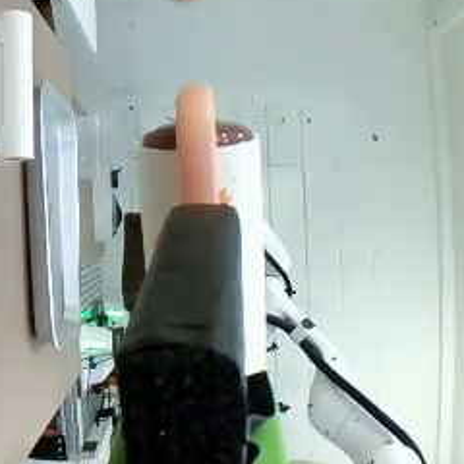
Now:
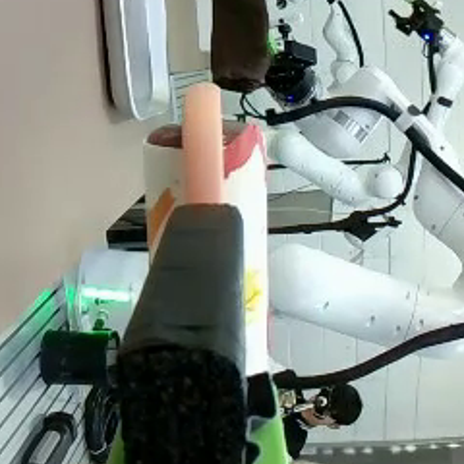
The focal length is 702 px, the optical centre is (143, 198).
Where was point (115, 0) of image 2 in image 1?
[40, 234]
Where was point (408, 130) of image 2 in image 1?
[302, 342]
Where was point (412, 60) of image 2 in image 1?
[298, 247]
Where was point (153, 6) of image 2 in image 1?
[67, 231]
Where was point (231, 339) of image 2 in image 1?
on the gripper
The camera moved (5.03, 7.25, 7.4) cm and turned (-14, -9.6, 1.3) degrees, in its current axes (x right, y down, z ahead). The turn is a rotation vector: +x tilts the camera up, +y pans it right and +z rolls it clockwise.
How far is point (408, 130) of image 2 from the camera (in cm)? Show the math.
Match in image 1: (302, 342)
Lens distortion: too large to triangulate
Depth by eye: about 115.9 cm
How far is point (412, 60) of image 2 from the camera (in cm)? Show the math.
Match in image 1: (298, 247)
Lens distortion: too large to triangulate
Depth by eye: about 378.4 cm
